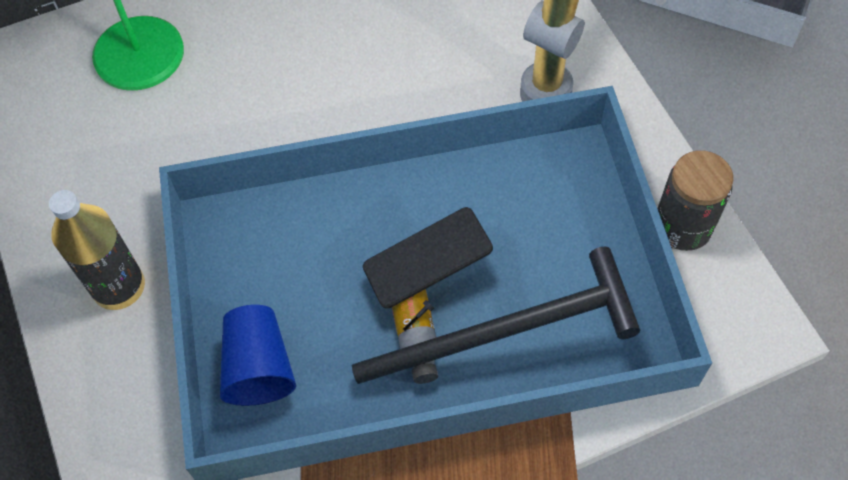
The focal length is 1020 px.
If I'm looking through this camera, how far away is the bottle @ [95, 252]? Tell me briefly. Roughly 3.8 feet.
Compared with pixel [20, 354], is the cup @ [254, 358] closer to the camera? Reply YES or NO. YES
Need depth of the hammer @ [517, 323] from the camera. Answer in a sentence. That's 3.9 feet.
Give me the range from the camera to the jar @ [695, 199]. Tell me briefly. Around 4.0 feet.
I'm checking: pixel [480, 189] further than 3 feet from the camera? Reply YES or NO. YES
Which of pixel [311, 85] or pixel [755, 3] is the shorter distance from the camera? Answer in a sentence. Pixel [311, 85] is closer.
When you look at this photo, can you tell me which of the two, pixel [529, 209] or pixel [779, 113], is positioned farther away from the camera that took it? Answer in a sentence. Pixel [779, 113] is further.
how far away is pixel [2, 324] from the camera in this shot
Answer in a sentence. Its depth is about 4.7 feet.
